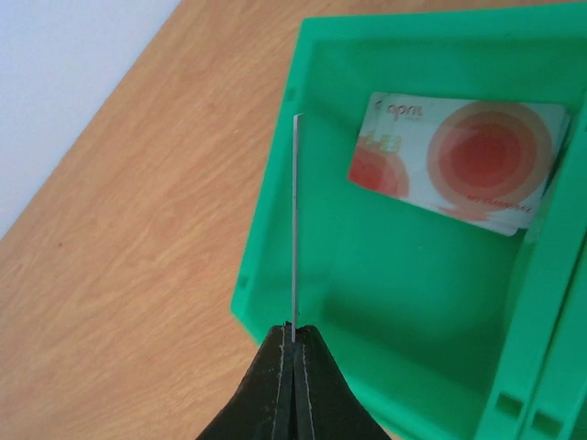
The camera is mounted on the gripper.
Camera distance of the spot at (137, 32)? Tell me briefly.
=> It's about 0.346 m away.
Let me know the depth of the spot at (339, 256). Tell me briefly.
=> Close to 0.226 m.
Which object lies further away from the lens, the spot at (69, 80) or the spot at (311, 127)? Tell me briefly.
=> The spot at (69, 80), I'd say.
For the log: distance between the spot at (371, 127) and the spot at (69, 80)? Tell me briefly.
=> roughly 0.322 m
